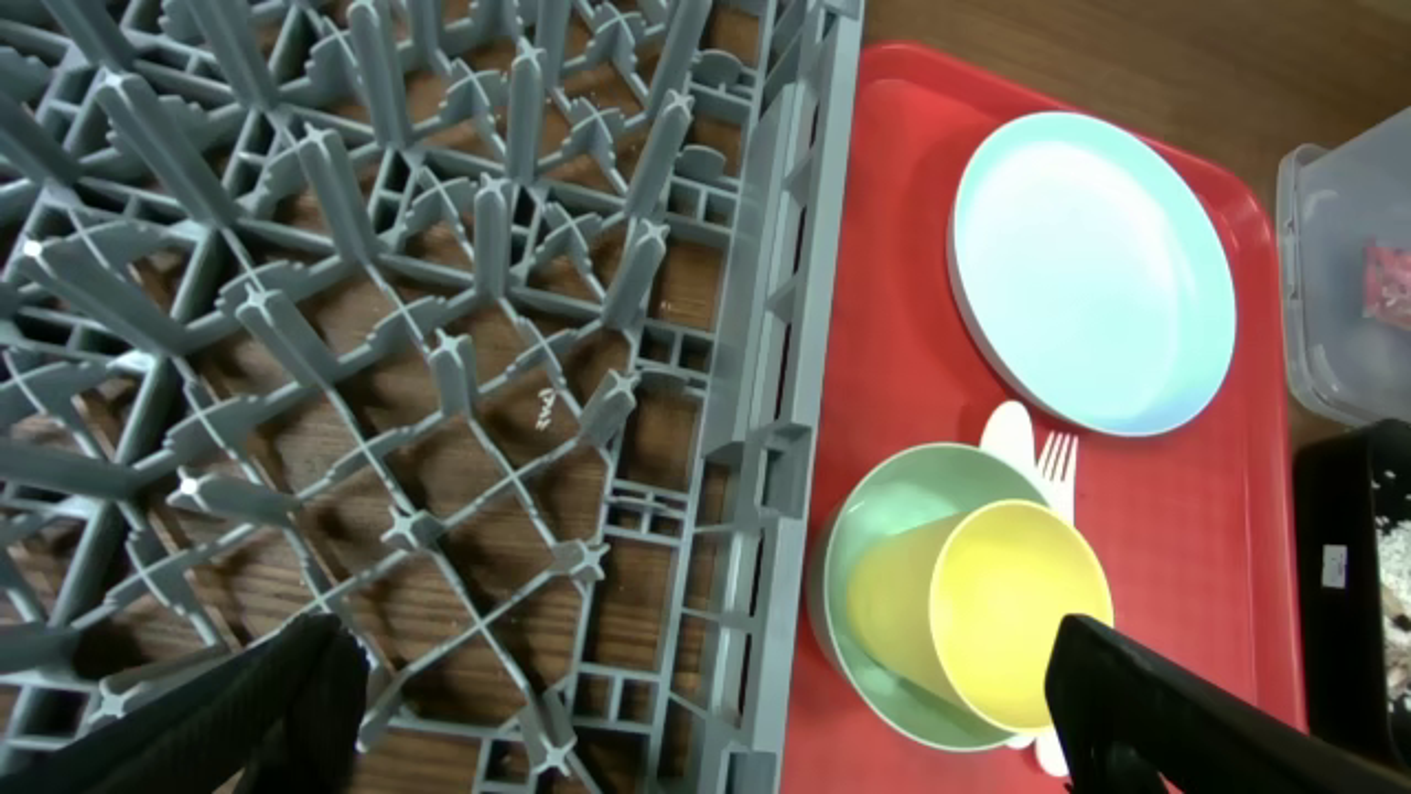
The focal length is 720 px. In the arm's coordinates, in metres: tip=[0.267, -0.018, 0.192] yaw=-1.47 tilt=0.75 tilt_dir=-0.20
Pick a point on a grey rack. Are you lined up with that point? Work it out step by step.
Grey rack: at (173, 129)
Spot straight below the gripper: (566, 605)
Offset right in the image ≈ -0.135 m
Offset up in the image ≈ 0.142 m
Image right, in the arm's axes = (cos(yaw), sin(yaw)) = (cos(-1.47), sin(-1.47)) = (0.101, -0.995)
Image up, in the arm's axes = (-sin(yaw), cos(yaw)) = (0.995, 0.101)
Move = offset right · image right + offset up · image up = -0.135 · (0.101, -0.995) + 0.142 · (0.995, 0.101) = (0.128, 0.149) m
Goal = tip + move = (0.267, -0.018) + (0.128, 0.149) = (0.395, 0.131) m
Distance to move = √(0.128² + 0.149²) = 0.196 m
Lined up (within 0.02 m)? 0.196 ≥ 0.02, so no
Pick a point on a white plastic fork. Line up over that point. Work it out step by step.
White plastic fork: at (1061, 448)
Spot straight below the gripper: (566, 605)
Offset right in the image ≈ 0.244 m
Offset up in the image ≈ 0.077 m
Image right, in the arm's axes = (cos(yaw), sin(yaw)) = (cos(-1.47), sin(-1.47)) = (0.101, -0.995)
Image up, in the arm's axes = (-sin(yaw), cos(yaw)) = (0.995, 0.101)
Move = offset right · image right + offset up · image up = 0.244 · (0.101, -0.995) + 0.077 · (0.995, 0.101) = (0.101, -0.235) m
Goal = tip + move = (0.267, -0.018) + (0.101, -0.235) = (0.368, -0.253) m
Distance to move = √(0.101² + (-0.235)²) = 0.256 m
Already lined up (within 0.02 m)? 0.256 ≥ 0.02, so no
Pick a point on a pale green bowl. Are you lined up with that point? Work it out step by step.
Pale green bowl: at (938, 481)
Spot straight below the gripper: (566, 605)
Offset right in the image ≈ 0.154 m
Offset up in the image ≈ 0.053 m
Image right, in the arm's axes = (cos(yaw), sin(yaw)) = (cos(-1.47), sin(-1.47)) = (0.101, -0.995)
Image up, in the arm's axes = (-sin(yaw), cos(yaw)) = (0.995, 0.101)
Move = offset right · image right + offset up · image up = 0.154 · (0.101, -0.995) + 0.053 · (0.995, 0.101) = (0.068, -0.148) m
Goal = tip + move = (0.267, -0.018) + (0.068, -0.148) = (0.335, -0.166) m
Distance to move = √(0.068² + (-0.148)²) = 0.163 m
Lined up (within 0.02 m)? 0.163 ≥ 0.02, so no
